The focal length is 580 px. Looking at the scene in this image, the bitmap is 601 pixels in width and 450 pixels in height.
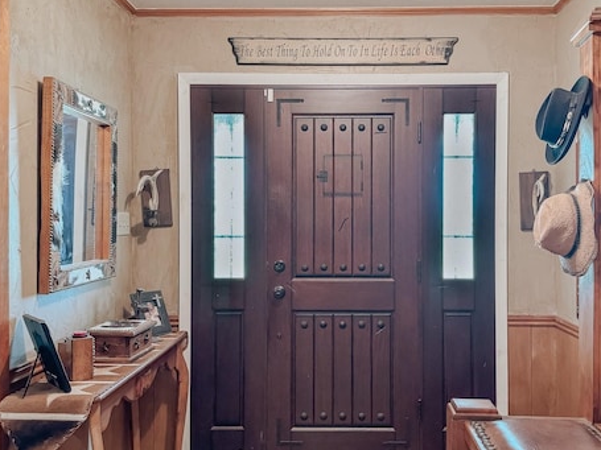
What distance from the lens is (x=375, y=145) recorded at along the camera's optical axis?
3.10 metres

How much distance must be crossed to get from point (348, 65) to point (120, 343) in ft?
5.94

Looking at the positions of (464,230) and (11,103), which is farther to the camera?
(464,230)

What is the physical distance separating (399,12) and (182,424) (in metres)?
2.45

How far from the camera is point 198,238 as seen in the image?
10.5 feet

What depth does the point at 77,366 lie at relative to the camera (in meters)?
2.17

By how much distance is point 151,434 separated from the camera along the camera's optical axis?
320cm

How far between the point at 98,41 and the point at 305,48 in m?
1.04

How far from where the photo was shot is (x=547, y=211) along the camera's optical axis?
1666 mm

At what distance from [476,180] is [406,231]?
1.55 feet

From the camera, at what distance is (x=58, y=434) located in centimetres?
191

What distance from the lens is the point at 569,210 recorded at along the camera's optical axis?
162 centimetres

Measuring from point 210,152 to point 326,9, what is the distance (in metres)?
0.99

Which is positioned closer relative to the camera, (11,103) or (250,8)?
(11,103)

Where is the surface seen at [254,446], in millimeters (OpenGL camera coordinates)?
(-247, -1204, -3175)

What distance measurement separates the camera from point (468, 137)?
10.1 ft

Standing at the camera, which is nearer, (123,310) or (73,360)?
(73,360)

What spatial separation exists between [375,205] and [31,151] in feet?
5.52

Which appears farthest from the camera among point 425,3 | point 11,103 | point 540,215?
point 425,3

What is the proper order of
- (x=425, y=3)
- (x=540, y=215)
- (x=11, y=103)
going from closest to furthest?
(x=540, y=215) → (x=11, y=103) → (x=425, y=3)

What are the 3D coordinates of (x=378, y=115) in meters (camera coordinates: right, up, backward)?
(0.42, 0.59, -3.10)

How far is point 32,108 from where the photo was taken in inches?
87.2

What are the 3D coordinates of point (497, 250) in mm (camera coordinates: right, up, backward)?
(1065, -136, -3063)
